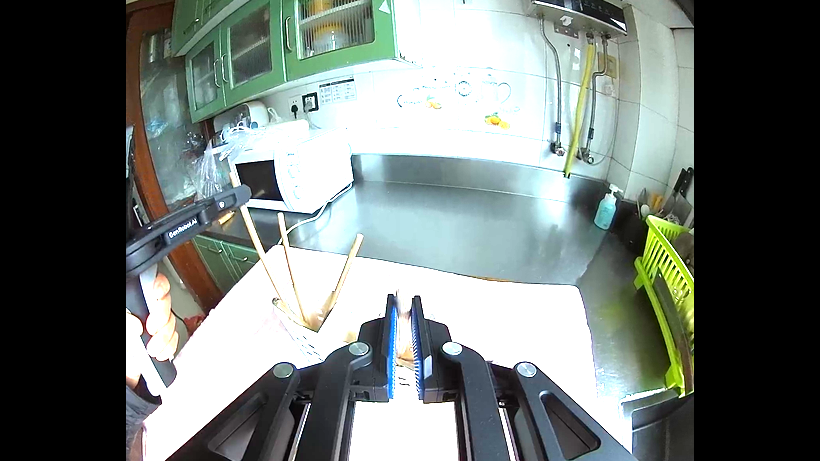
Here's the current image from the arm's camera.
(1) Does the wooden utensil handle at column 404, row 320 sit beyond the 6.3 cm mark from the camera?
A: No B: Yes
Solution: B
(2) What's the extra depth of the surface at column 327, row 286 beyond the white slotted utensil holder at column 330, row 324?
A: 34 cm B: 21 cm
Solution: B
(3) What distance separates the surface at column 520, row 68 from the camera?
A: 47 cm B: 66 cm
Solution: B
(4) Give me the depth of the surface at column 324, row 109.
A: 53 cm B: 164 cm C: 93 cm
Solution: C
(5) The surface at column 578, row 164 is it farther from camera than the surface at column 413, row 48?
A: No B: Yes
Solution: B
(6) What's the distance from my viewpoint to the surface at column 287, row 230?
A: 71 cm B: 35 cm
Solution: A
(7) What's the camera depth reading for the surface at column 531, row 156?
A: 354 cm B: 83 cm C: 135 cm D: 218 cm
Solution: B
